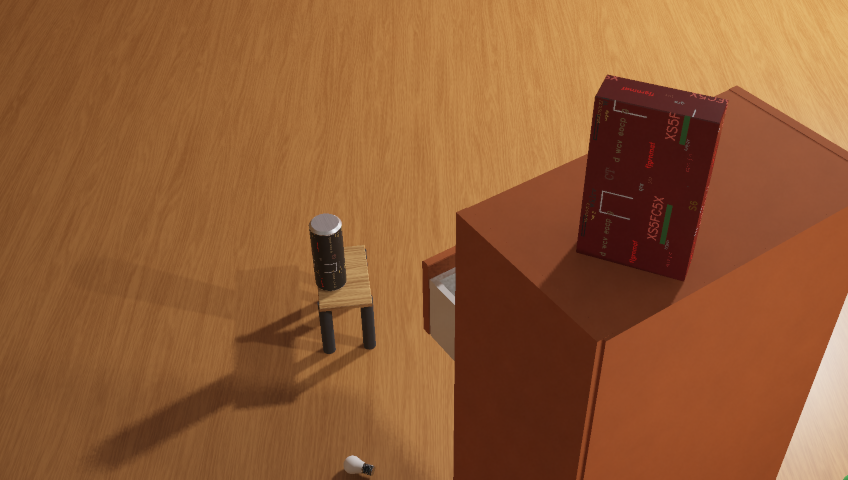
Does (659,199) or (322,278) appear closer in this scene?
(659,199)

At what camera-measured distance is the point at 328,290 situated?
5.430 ft

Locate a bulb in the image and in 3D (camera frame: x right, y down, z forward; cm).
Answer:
(358, 466), at (-10.1, 34.8, 151.2)

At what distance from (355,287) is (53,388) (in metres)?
0.538

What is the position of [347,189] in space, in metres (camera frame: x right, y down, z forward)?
(-0.159, -0.105, 2.052)

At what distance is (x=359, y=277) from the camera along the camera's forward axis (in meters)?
1.686

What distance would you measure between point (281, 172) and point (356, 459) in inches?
30.73

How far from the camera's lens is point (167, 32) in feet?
8.342

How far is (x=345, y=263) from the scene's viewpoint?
1713 millimetres

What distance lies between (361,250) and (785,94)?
115.8 centimetres

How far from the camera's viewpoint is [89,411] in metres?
1.627

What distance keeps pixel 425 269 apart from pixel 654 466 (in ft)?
1.082

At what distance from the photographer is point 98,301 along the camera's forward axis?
181.7cm

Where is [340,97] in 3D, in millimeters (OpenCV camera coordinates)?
(-196, -334, 2308)

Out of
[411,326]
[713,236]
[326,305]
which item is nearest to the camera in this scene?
[713,236]

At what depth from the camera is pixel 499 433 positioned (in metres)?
1.079

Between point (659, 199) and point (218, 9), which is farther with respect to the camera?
point (218, 9)

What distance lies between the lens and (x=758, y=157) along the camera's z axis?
102.0 cm
